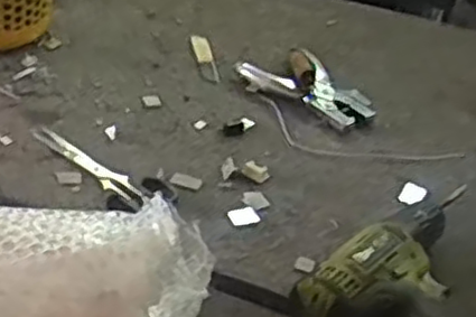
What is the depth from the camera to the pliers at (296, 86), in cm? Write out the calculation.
Edge pixels: (236, 63), (369, 123)
Physical size across the view ≈ 16.5 cm
Size in pixels = √((369 - 236)² + (123 - 63)²) = 146 px
Focal length ≈ 790 px
Distance from the camera = focal length · physical size / size in pixels = 790 · 16.5 / 146 = 89.3 cm
